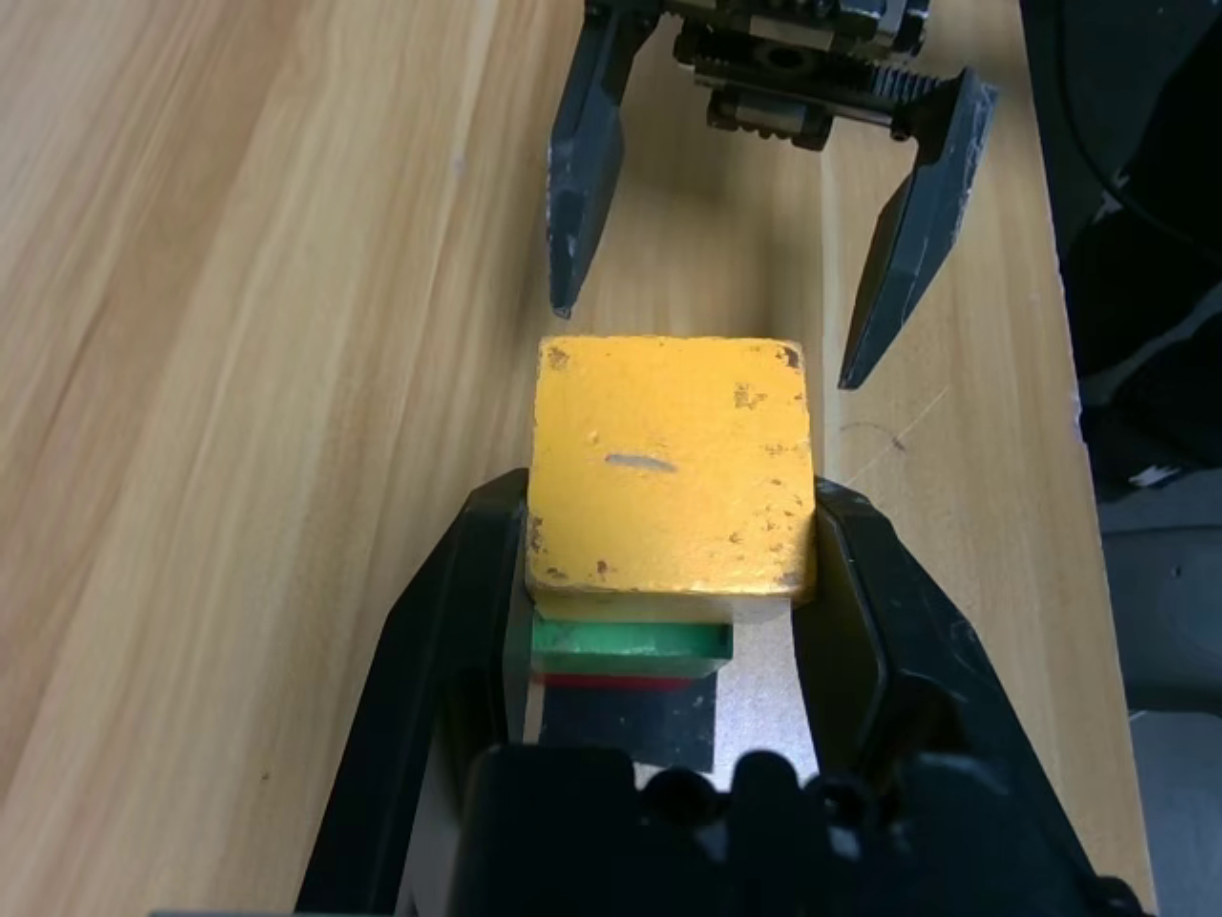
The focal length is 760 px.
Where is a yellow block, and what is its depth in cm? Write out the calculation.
Position in the image: (673, 472)
Opposite edges: (531, 479), (812, 479)
Span in pixels = 812 − 531 = 281 px
Actual span ≈ 4.1 cm
Distance from the camera = focal length × actual span / span in pixels = 760 × 4.1 / 281 = 11.1 cm
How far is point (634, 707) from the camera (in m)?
0.216
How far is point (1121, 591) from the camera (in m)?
0.394
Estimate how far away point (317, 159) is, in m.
0.287
